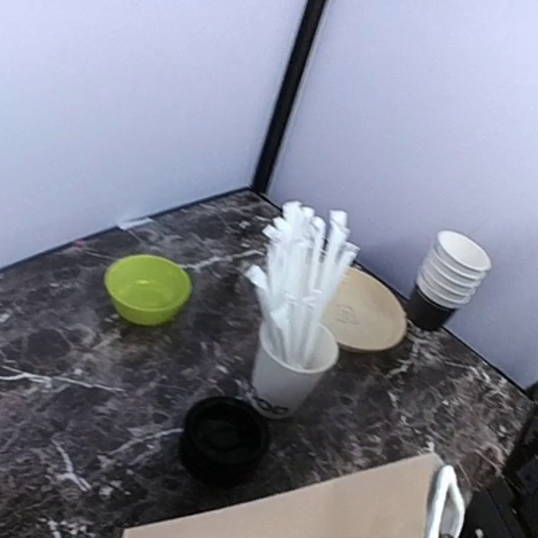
Q: Which way must the small lime-green bowl at (147, 287) move to be centred horizontally in the photo, right or left?
A: right
Q: is the small lime-green bowl at (147, 287) narrow enough for a gripper opening of 17 centimetres? (Y/N)
A: Y
